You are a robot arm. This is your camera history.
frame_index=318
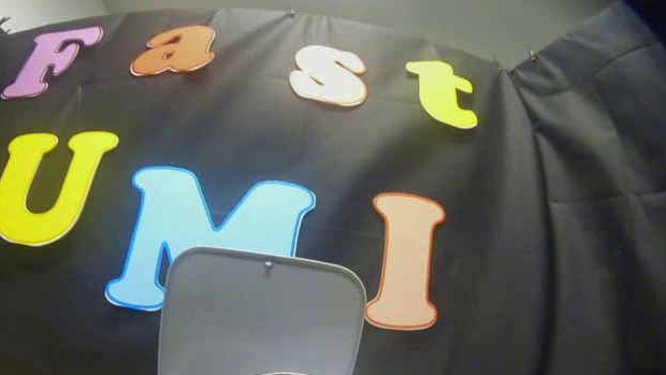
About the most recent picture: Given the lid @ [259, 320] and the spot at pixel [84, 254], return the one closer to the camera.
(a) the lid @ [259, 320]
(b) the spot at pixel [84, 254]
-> a
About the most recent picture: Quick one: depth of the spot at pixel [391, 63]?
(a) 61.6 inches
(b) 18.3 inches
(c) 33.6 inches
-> c
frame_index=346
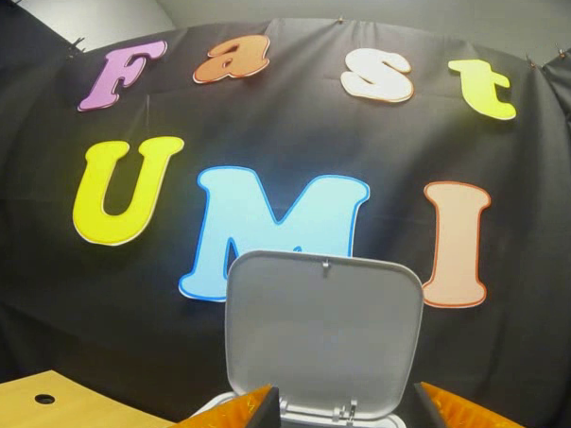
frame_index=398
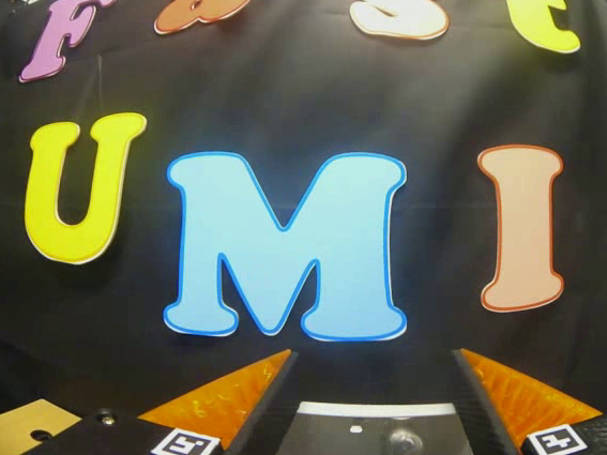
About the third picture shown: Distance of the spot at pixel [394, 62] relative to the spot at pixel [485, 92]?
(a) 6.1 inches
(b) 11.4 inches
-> a
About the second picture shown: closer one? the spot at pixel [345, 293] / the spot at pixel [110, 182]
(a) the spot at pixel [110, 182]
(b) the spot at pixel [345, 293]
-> b
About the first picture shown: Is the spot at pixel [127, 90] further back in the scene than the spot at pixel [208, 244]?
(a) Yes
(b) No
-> a
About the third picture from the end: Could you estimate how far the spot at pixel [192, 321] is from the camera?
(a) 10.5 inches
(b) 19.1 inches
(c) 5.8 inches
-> a
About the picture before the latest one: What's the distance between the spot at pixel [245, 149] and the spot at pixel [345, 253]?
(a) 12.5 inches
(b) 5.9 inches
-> a
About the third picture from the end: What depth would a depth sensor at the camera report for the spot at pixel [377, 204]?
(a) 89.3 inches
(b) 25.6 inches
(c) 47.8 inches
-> b
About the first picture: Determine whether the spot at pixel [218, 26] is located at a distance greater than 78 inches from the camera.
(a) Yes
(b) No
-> b
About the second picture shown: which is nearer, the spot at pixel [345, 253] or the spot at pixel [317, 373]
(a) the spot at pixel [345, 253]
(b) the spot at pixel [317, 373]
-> b
